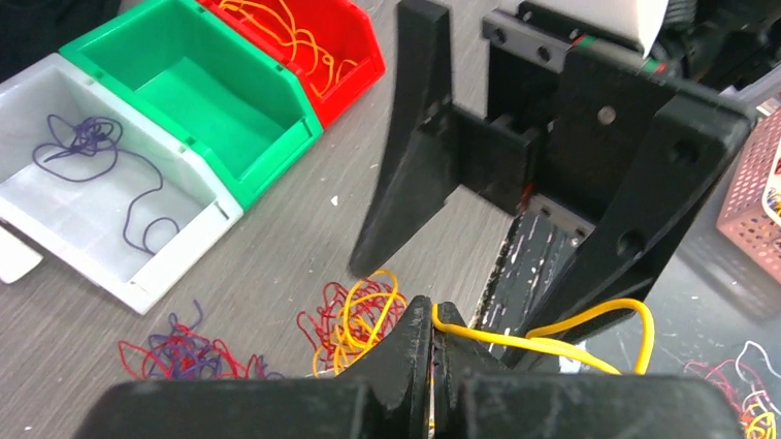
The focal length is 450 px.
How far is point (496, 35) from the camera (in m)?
0.165
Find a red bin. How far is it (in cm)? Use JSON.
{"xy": [314, 33], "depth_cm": 52.7}
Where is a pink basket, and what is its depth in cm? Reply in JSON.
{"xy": [751, 224], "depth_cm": 62.9}
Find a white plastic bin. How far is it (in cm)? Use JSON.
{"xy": [71, 214], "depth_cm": 38.4}
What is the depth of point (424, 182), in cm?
20.6
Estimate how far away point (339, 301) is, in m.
0.443
